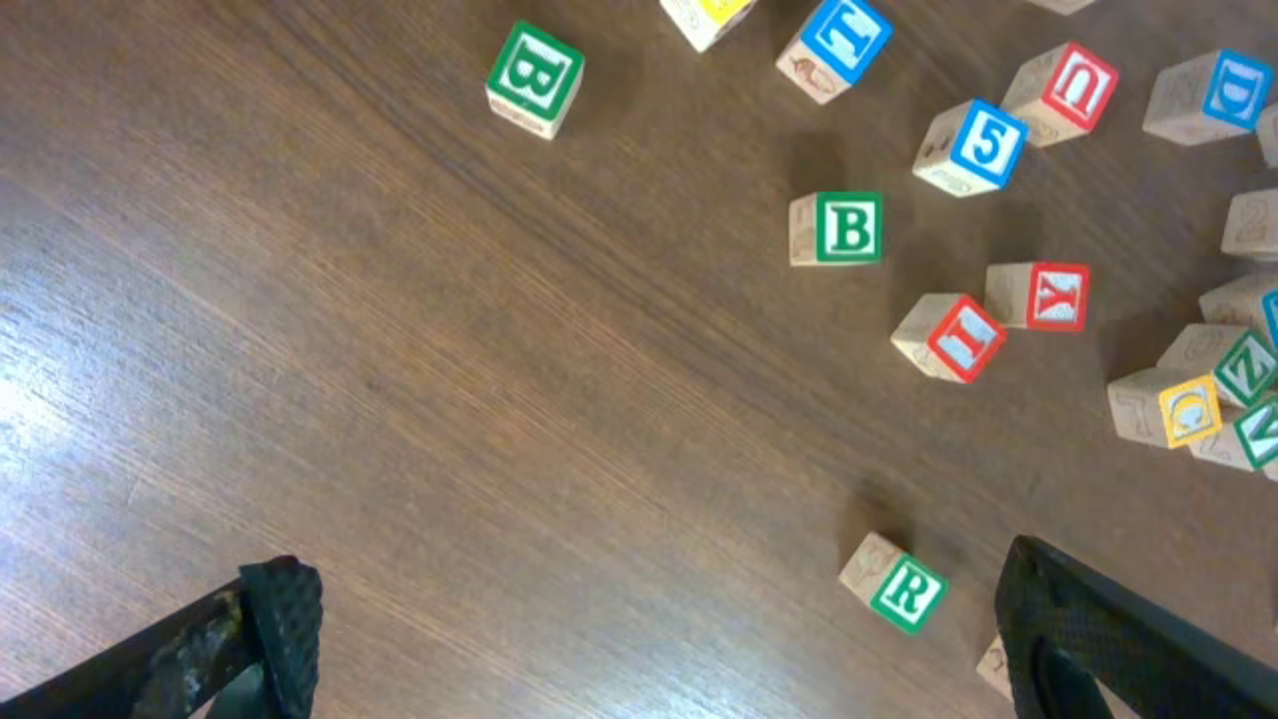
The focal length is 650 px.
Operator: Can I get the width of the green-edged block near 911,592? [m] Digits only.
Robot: 0.028
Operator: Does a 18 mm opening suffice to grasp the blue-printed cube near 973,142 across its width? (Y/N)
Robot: N.
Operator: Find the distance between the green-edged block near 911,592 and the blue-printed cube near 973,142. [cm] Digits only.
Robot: 20.5
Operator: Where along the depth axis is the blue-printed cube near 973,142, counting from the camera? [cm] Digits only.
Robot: 28.3
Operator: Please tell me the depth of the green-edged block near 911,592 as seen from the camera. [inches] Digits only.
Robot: 11.8
